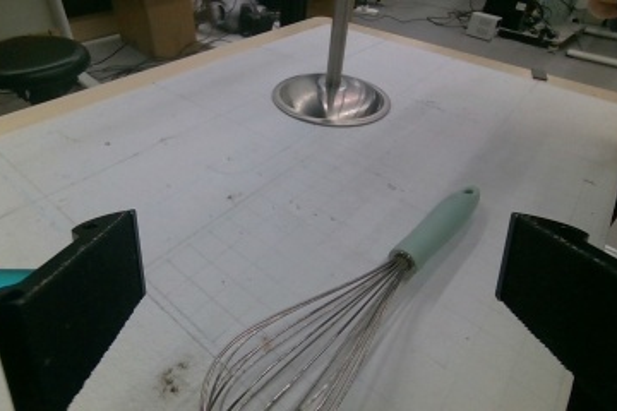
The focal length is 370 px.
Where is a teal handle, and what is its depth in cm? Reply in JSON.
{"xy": [448, 218], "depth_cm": 28.0}
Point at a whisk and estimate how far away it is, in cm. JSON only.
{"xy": [287, 367], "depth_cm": 21.2}
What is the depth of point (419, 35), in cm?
263.6
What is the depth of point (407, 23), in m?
2.84
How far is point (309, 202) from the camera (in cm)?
31.9
